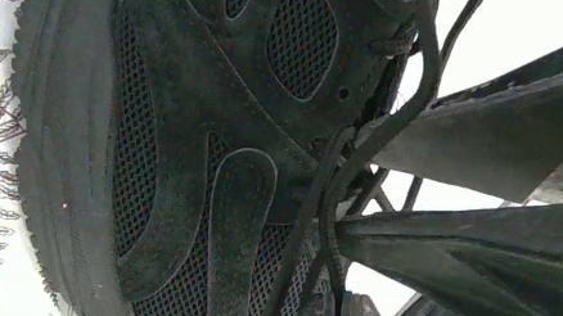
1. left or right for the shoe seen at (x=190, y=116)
Left.
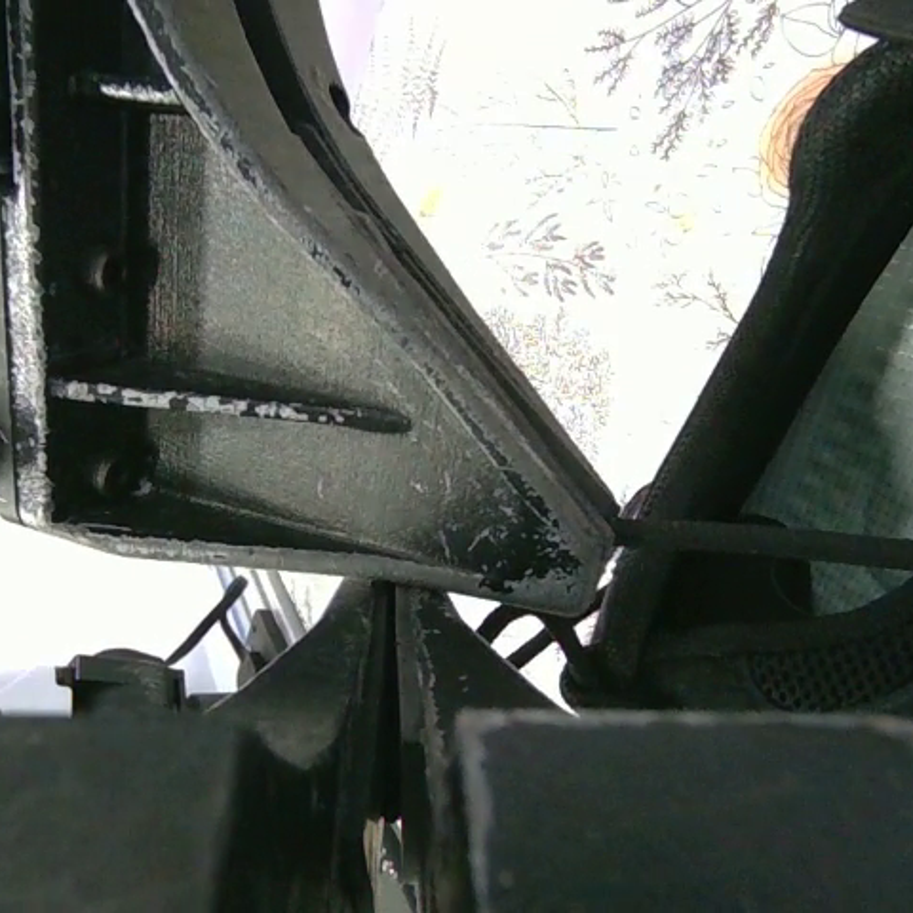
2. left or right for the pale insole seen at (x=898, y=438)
Right.
